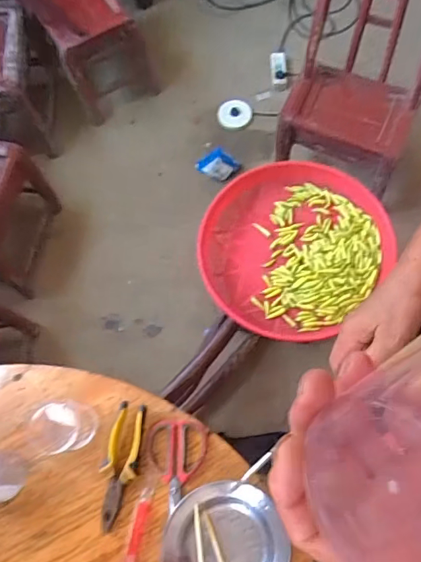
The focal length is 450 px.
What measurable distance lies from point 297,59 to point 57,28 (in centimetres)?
79.6

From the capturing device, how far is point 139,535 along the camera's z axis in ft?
2.213

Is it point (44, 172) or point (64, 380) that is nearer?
point (64, 380)

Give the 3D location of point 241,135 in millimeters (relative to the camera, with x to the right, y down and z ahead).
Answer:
(123, -518, 1720)

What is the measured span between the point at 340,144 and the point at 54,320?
3.413ft

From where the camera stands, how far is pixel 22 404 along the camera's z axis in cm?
78.3

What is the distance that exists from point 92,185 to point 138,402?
1039 millimetres

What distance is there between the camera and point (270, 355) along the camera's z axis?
1382 millimetres

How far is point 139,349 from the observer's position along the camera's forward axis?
57.12 inches

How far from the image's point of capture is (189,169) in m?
1.619

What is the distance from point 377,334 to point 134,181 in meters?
1.367

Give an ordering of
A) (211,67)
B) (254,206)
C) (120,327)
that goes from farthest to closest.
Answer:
(211,67)
(120,327)
(254,206)

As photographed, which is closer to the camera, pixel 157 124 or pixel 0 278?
pixel 0 278

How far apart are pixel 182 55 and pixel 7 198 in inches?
34.50

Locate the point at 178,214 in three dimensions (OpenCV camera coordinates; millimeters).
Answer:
(-102, -214, 1601)

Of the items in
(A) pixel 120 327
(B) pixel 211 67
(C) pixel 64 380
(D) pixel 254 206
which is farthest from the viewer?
(B) pixel 211 67

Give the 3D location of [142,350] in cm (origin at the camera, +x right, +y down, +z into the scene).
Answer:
(-21.5, 23.1, 145.3)

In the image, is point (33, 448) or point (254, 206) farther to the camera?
point (254, 206)

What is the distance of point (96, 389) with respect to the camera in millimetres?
782

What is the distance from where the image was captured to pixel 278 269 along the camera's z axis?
109.1 cm

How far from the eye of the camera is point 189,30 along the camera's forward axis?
1.816 meters

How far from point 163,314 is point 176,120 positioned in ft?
2.416

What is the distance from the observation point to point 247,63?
6.314ft
